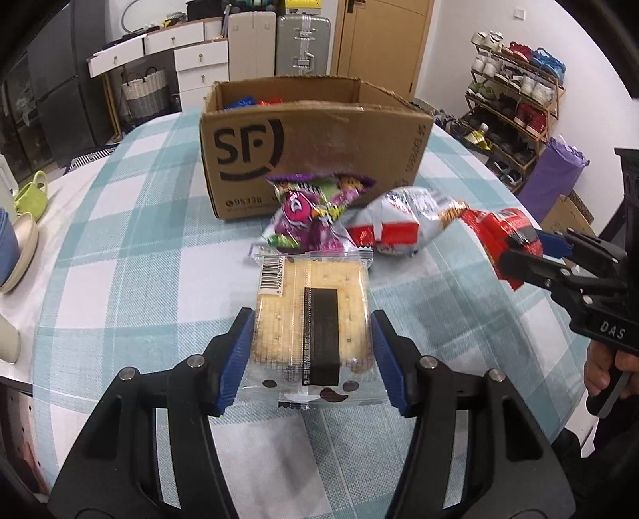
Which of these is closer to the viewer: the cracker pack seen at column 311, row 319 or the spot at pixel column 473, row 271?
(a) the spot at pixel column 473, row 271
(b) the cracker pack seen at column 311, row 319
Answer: b
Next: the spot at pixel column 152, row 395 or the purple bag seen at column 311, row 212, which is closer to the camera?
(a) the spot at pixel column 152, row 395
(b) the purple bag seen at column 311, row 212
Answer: a
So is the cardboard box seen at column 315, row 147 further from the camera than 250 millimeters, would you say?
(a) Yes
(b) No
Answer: b
